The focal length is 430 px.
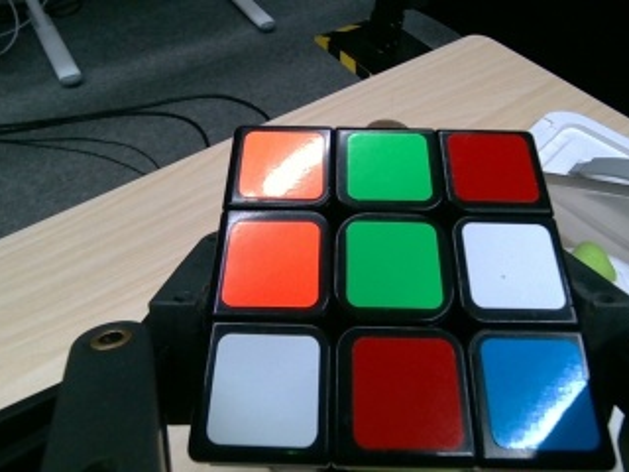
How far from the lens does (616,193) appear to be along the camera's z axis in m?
0.21

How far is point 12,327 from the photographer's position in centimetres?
29.7

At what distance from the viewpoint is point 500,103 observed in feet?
1.54

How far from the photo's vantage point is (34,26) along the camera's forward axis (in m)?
1.62

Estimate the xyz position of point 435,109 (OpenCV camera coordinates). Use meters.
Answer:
(0.131, -0.138, 0.457)

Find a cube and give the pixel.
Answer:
[394,290]

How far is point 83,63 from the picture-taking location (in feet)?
5.05

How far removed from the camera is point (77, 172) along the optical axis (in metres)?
1.23

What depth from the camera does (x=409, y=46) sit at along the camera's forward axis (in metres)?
1.68

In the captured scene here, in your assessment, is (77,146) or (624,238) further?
(77,146)

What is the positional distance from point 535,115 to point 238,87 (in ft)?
4.03

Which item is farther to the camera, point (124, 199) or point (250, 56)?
point (250, 56)

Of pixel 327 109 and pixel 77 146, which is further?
pixel 77 146

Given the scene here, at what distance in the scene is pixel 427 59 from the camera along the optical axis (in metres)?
0.51

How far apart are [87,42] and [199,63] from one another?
0.44 metres

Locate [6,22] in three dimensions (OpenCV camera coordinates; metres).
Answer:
(-1.115, -0.775, 1.592)

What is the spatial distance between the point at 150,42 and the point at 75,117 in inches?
18.63

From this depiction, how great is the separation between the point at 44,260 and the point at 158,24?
5.558 feet
